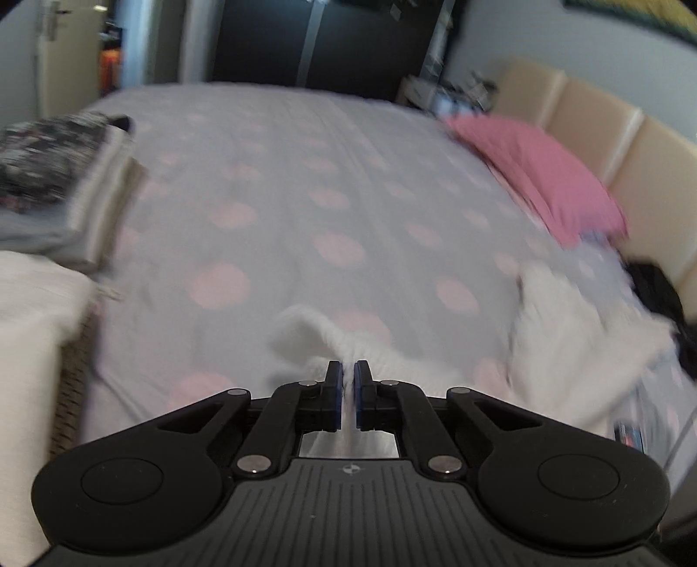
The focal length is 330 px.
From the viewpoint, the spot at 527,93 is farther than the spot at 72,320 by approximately 106.1 cm.
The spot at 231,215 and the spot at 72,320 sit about 30.9 cm from each other.
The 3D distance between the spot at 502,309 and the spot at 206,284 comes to 42.9 cm.
